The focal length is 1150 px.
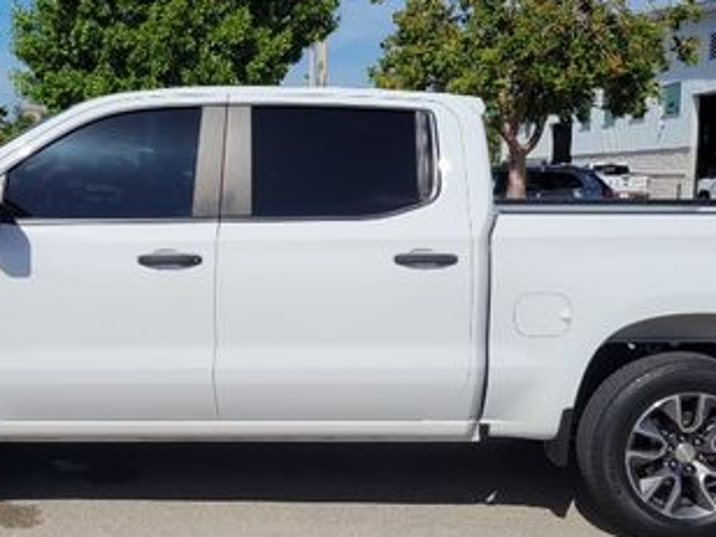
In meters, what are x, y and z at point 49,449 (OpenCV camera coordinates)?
(-1.73, 1.02, 6.35)

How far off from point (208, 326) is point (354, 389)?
27.1 inches

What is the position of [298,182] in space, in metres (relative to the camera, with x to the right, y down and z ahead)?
(-0.26, -0.38, 5.08)

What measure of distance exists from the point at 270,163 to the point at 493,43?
2223cm

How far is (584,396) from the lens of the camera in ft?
17.9

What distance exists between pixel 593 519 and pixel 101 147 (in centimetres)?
287

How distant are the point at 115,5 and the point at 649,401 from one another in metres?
18.3

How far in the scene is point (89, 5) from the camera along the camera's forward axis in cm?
2133

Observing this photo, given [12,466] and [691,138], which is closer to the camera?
[12,466]

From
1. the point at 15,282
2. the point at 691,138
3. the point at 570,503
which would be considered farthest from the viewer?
the point at 691,138

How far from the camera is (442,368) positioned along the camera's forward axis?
5012 millimetres

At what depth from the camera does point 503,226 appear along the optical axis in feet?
16.6

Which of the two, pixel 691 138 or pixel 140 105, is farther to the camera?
pixel 691 138

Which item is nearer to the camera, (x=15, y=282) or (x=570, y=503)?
(x=15, y=282)

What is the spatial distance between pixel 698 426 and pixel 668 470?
0.78ft

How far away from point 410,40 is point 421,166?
2329 centimetres

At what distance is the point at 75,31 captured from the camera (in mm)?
21266

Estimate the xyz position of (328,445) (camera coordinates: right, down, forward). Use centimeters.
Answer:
(-17, 103, 671)

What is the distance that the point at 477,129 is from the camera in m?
5.27

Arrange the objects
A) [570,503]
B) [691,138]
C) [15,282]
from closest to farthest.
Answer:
[15,282]
[570,503]
[691,138]

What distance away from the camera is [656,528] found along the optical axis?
5.13m

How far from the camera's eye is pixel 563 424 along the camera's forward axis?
5146 millimetres

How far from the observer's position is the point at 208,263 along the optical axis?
4885mm
